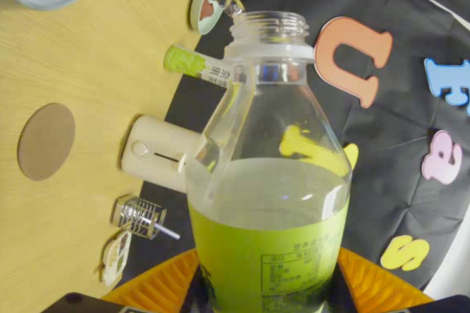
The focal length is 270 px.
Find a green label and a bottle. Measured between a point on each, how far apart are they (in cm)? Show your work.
Green label: pixel (265, 266), depth ≈ 8.7 cm
Bottle: pixel (269, 168), depth ≈ 8.7 cm
Gap in the image plane ≈ 4.2 cm
Depth gap = 8.7 - 8.7 = 0.0 cm
Total distance = √(gap in the image plane² + depth gap²) = √(4.2² + 0.0²) = 4.2 cm
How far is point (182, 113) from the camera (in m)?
0.785
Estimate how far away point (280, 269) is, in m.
0.088
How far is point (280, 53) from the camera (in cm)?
9.3
